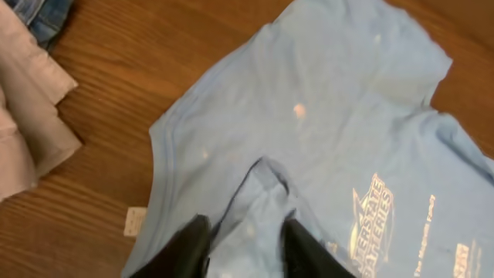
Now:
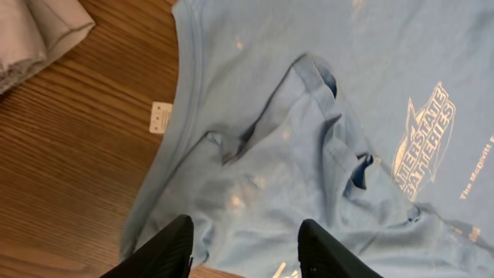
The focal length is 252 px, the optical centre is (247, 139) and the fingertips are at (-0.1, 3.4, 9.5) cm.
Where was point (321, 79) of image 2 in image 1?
[275, 178]
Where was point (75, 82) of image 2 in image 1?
[57, 193]
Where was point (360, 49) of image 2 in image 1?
[306, 151]
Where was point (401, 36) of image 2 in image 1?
[338, 139]
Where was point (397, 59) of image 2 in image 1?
[338, 157]
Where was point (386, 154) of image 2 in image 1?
[341, 238]
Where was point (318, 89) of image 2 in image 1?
[274, 187]
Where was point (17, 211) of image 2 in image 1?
out of view
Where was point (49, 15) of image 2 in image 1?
[43, 143]
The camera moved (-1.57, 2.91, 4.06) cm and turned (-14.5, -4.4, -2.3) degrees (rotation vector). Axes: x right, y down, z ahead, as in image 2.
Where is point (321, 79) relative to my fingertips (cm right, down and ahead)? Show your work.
Match in image 1: (275, 178)
Lens distortion: small
Without the rotation = (275, 178) rotated by (14.5, 4.4, 2.3) degrees = (294, 115)
Parallax in y = 115 − 79 = 36 px
Pixels from centre = 115 − 139 = -24 px
Depth = (focal length × move down − pixels from centre × move ahead) ÷ parallax = (252 × 2.91 − (-24) × 4.06) ÷ 36 = (733.32 − (-97.44)) ÷ 36 = 830.76 ÷ 36 = 23.1 cm
Right of the camera = (x − centre x) × depth ÷ focal length = (321 − 247) × 23.1 ÷ 252 = 6.8 cm
Down from the camera = (y − centre y) × depth ÷ focal length = (79 − 139) × 23.1 ÷ 252 = -5.5 cm
From the fingertips = (right, down, depth) − fingertips = (6.8, -5.5, 23.1) − (-0.1, 3.4, 9.5) = (6.9, -8.9, 13.6) cm
Would the fingertips close on that exact spot? no
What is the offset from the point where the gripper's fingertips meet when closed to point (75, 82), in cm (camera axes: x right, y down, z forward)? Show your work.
Match in image 1: (57, 193)
Lens distortion: small
Without the rotation = (57, 193) rotated by (14.5, 4.4, 2.3) degrees = (88, 121)
Parallax in y = 121 − 82 = 39 px
Pixels from centre = 121 − 139 = -18 px
Depth = (focal length × move down − pixels from centre × move ahead) ÷ parallax = (252 × 2.91 − (-18) × 4.06) ÷ 39 = (733.32 − (-73.08)) ÷ 39 = 806.4 ÷ 39 = 20.7 cm
Right of the camera ≈ -14.4 cm
Down from the camera ≈ -4.8 cm
From the fingertips = (right, down, depth) − fingertips = (-14.4, -4.8, 20.7) − (-0.1, 3.4, 9.5) = (-14.3, -8.2, 11.2) cm
Would the fingertips close on that exact spot? no
